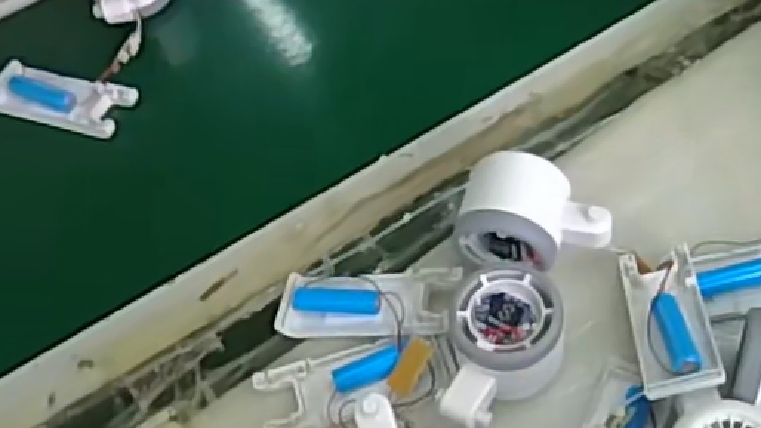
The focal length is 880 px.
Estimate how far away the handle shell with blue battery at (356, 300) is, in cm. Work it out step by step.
Edge pixels: (278, 308), (448, 302)
Actual span ≈ 9.7 cm
Apparent span = √((448 − 278)² + (308 − 302)²) = 170 px
Depth = focal length × actual span ÷ apparent span = 880 × 9.7 ÷ 170 = 50.2 cm
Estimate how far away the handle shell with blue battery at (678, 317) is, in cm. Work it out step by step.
Edge pixels: (630, 253), (662, 401)
Actual span ≈ 7.9 cm
Apparent span = √((662 − 630)² + (401 − 253)²) = 151 px
Depth = focal length × actual span ÷ apparent span = 880 × 7.9 ÷ 151 = 46.0 cm
